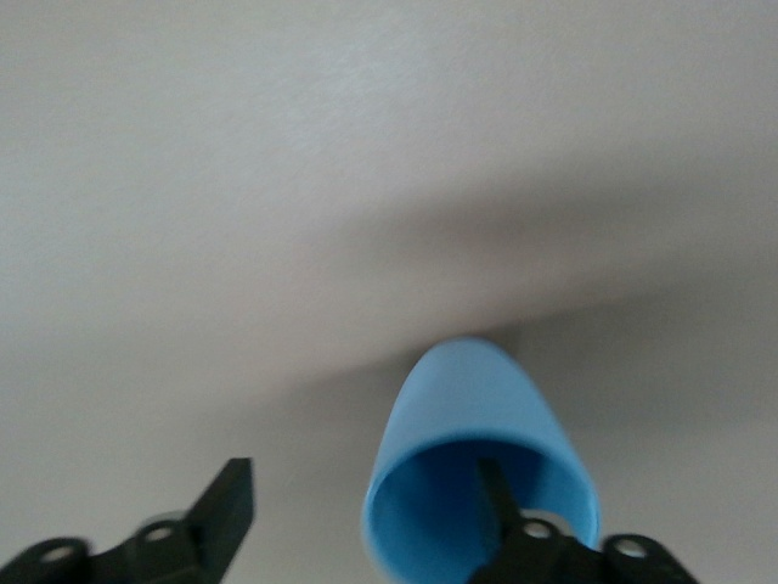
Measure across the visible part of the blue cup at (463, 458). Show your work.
True size: about 7.5 cm
Edge pixels: (368, 486), (562, 431)
Apparent size = sqrt((562 - 368)^2 + (486 - 431)^2) = 202 px
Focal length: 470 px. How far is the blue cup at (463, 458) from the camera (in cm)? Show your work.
Depth = focal length * true size / apparent size = 470 * 7.5 / 202 = 17.5 cm
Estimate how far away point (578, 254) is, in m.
0.237
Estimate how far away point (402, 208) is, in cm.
23.7
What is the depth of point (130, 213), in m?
0.247
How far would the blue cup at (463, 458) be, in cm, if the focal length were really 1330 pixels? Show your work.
Depth = focal length * true size / apparent size = 1330 * 7.5 / 202 = 49.4 cm
